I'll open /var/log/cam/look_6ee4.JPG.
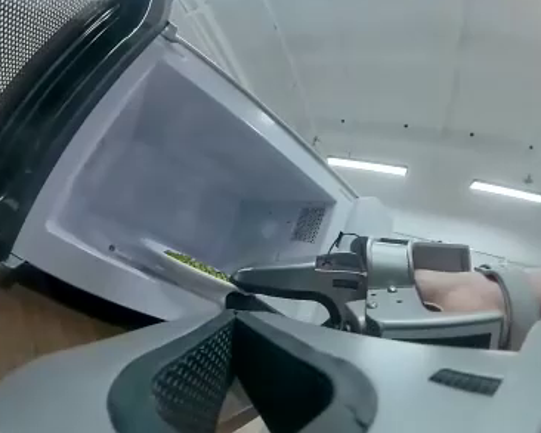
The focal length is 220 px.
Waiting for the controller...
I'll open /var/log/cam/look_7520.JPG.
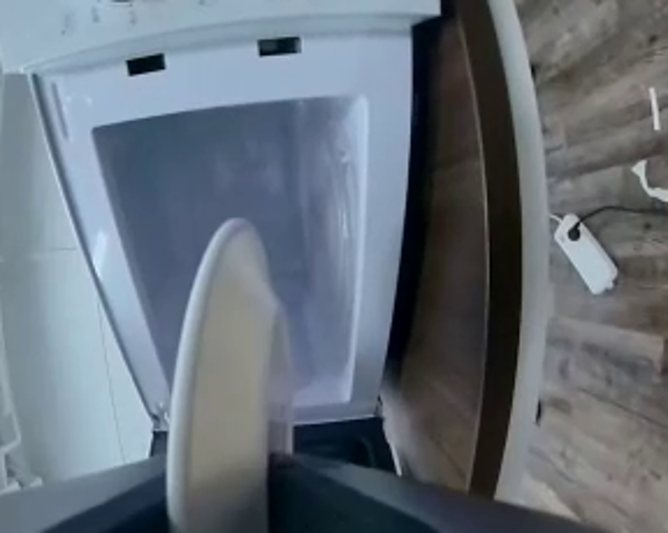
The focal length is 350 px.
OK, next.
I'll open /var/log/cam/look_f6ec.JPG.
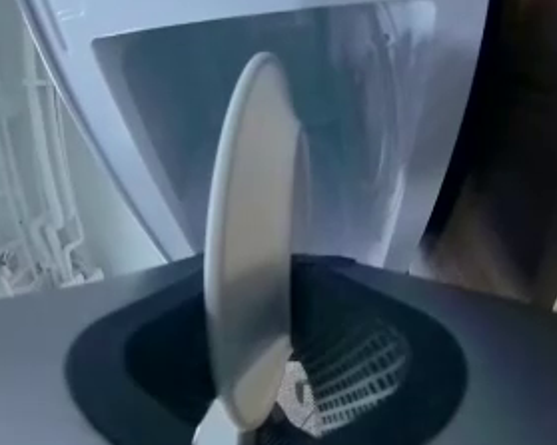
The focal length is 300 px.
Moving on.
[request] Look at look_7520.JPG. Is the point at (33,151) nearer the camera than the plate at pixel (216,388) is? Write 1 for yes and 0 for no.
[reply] 0
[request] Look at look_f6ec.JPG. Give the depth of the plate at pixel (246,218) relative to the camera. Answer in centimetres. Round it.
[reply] The depth is 9 centimetres.
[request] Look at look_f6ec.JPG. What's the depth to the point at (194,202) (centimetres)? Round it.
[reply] The camera is 28 centimetres from the point at (194,202).
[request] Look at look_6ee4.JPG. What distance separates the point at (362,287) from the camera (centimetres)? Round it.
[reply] 15 centimetres, roughly.
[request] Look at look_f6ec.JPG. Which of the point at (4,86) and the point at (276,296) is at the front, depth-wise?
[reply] The point at (276,296) is nearer the lens.
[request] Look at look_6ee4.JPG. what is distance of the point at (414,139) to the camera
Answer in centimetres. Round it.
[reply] It's roughly 329 centimetres from the lens.
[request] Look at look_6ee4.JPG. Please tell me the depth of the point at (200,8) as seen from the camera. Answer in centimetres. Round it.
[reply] Roughly 155 centimetres from the viewpoint.
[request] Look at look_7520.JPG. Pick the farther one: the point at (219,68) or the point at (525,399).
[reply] I'd go with the point at (525,399).
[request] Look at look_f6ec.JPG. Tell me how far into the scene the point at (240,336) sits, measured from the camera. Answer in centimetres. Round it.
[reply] Roughly 10 centimetres.
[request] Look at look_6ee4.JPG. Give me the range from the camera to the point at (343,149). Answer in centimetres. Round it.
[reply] About 404 centimetres from the camera.
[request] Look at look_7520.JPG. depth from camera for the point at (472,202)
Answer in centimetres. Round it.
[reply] The depth is 21 centimetres.
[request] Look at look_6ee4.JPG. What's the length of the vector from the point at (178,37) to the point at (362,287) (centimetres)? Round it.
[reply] Straight line: 26 centimetres.
